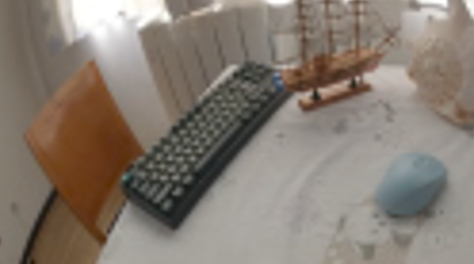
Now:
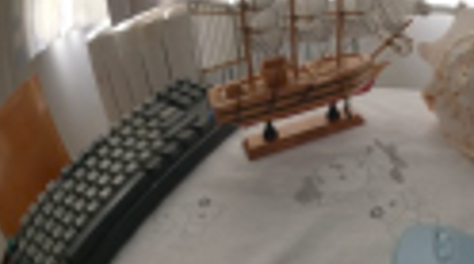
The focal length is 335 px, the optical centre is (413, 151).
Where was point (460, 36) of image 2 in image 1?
[427, 38]
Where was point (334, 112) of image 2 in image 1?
[354, 83]
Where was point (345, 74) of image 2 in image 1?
[361, 61]
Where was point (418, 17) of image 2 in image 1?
[412, 12]
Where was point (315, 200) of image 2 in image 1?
[344, 131]
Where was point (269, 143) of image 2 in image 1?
[315, 102]
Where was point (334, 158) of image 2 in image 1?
[354, 110]
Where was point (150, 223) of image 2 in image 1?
[246, 149]
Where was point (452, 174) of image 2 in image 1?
[421, 118]
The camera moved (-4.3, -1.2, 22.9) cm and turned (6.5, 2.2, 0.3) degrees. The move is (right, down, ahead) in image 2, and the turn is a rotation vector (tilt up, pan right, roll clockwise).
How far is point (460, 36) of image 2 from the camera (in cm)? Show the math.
Match in image 1: (427, 38)
Lens distortion: too large to triangulate
Depth by eye ≈ 30.4 cm
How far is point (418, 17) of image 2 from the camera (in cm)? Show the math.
Match in image 1: (412, 12)
Lens distortion: too large to triangulate
Depth by eye ≈ 56.1 cm
